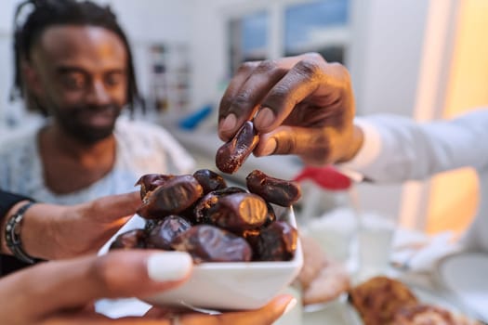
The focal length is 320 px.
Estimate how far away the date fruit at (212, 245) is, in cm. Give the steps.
Edge pixels: (172, 244), (249, 244)
Actual size: about 5.7 cm
Apparent size = 249 - 172 = 77 px
Depth = focal length * actual size / apparent size = 320 * 5.7 / 77 = 23.7 cm
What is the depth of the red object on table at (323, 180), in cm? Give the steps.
Edge pixels: (300, 171), (352, 183)
Actual size: about 11.6 cm
Apparent size = sqrt((352 - 300)^2 + (183 - 171)^2) = 53 px
Depth = focal length * actual size / apparent size = 320 * 11.6 / 53 = 70.0 cm
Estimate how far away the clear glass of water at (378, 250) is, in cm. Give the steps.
Edge pixels: (373, 214), (364, 279)
Actual size: about 14.8 cm
Apparent size = sqrt((373 - 364)^2 + (279 - 214)^2) = 66 px
Depth = focal length * actual size / apparent size = 320 * 14.8 / 66 = 71.8 cm
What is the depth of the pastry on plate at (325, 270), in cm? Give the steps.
Edge pixels: (305, 237), (305, 304)
Actual size: about 12.3 cm
Apparent size = 304 - 237 = 67 px
Depth = focal length * actual size / apparent size = 320 * 12.3 / 67 = 58.7 cm
